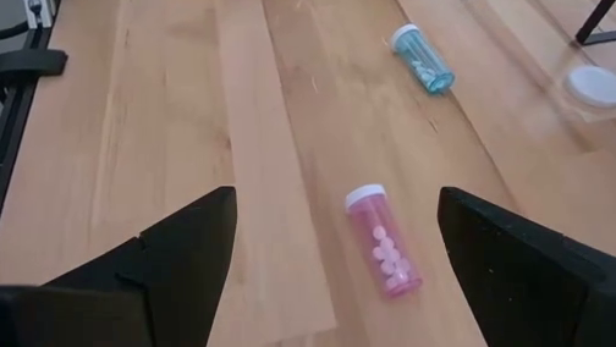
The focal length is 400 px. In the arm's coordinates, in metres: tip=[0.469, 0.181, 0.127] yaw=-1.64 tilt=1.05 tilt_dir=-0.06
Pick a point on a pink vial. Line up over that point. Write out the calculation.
Pink vial: pixel (383, 255)
Going straight down, the gripper lands at: (326, 327)
Error right in the image ≈ 0.034 m
Error up in the image ≈ 0.038 m
Image right, in the arm's axes = (cos(yaw), sin(yaw)) = (cos(-1.64), sin(-1.64)) = (-0.069, -0.998)
Image up, in the arm's axes = (-sin(yaw), cos(yaw)) = (0.998, -0.069)
Move = error right × image right + error up × image up = 0.034 × (-0.069, -0.998) + 0.038 × (0.998, -0.069) = (0.036, -0.037) m
New position = tip + move = (0.469, 0.181) + (0.036, -0.037) = (0.505, 0.144) m
Length of the move = √(0.036² + (-0.037)²) = 0.052 m
Lined up to begin with (within 0.02 m)? 0.052 ≥ 0.02, so no
